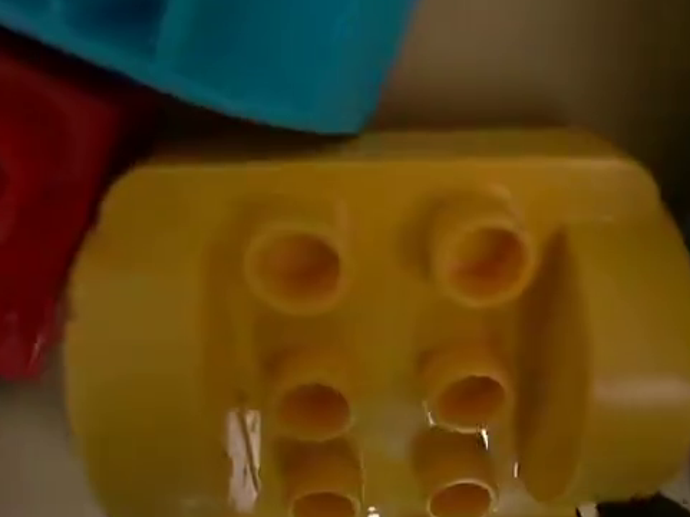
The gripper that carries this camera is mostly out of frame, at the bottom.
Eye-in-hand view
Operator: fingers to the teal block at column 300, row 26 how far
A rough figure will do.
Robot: About 8cm from the teal block at column 300, row 26.
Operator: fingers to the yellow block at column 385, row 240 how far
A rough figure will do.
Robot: About 6cm from the yellow block at column 385, row 240.
